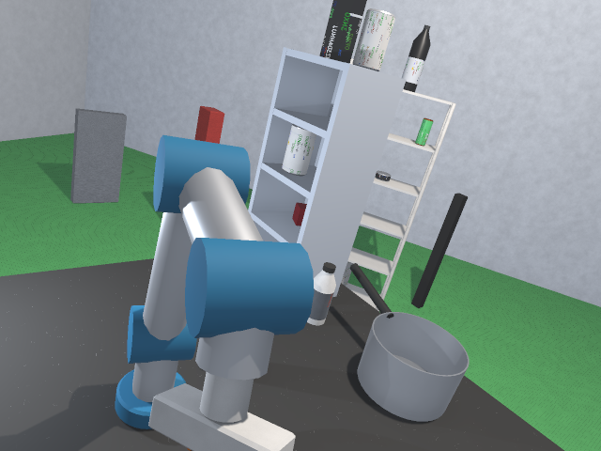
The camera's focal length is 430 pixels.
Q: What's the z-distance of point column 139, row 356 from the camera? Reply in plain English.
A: 61.3 cm or so.
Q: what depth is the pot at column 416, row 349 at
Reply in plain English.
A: Roughly 98.0 cm.
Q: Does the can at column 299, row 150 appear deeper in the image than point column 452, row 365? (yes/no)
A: yes
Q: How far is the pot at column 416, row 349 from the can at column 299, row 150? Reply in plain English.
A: Roughly 54.7 cm.
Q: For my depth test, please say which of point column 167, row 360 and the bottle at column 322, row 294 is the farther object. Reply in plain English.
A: The bottle at column 322, row 294, I'd say.
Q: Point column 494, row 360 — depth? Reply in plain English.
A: Maybe 232.5 cm.
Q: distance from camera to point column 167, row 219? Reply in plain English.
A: About 49.5 cm.
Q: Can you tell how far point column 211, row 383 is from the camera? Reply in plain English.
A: 36.3 cm.
